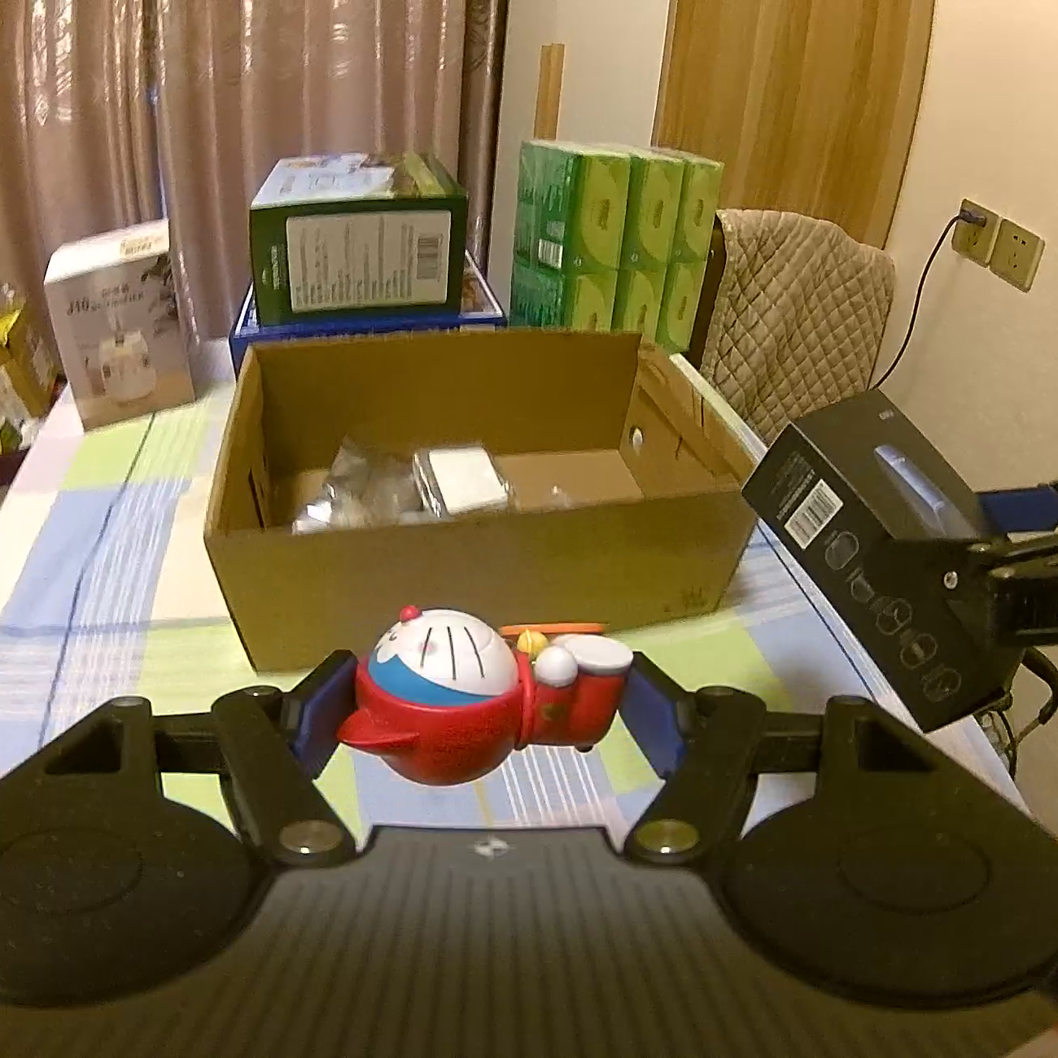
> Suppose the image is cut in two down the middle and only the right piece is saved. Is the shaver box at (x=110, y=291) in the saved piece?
no
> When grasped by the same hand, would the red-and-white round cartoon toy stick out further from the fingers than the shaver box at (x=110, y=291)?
no
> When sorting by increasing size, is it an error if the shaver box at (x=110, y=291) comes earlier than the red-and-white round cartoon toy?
yes
